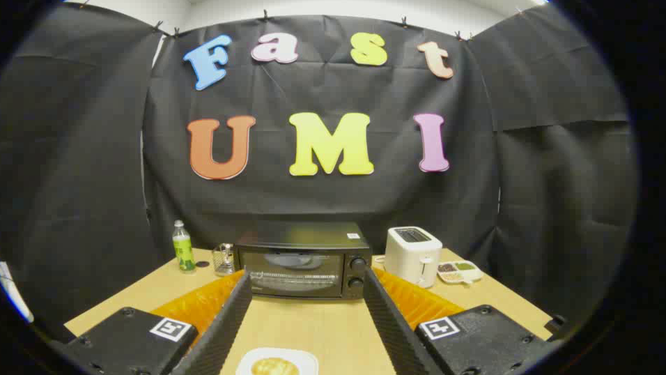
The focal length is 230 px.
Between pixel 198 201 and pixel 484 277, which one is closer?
pixel 484 277

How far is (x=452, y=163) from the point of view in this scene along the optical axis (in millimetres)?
993

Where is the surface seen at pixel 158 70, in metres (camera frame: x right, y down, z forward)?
(-0.898, -0.730, 0.781)

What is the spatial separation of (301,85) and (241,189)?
61.8 cm

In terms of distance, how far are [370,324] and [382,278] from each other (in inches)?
17.12

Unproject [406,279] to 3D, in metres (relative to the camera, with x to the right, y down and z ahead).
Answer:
(0.213, 0.291, 0.570)

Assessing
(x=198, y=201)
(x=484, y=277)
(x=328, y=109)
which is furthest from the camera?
(x=328, y=109)

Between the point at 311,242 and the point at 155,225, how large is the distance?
87.0 centimetres

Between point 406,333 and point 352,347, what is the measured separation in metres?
0.417

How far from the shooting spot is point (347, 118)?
99.1 cm

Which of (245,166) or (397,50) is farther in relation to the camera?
(397,50)

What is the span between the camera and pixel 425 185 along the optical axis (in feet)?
3.222

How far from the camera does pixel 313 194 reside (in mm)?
926

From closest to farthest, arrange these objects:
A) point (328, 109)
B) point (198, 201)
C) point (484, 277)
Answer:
point (484, 277) → point (198, 201) → point (328, 109)

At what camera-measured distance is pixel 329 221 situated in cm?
91.6

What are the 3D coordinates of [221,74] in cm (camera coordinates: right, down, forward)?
(-53.8, -65.2, 90.6)

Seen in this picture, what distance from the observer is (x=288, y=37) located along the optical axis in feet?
3.140

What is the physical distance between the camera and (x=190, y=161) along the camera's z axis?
86.4cm

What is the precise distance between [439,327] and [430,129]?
1.070 m

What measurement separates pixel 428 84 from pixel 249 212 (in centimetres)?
112.8

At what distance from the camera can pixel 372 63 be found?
1.006 metres

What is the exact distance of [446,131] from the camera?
0.979m

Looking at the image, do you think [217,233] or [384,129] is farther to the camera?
[384,129]
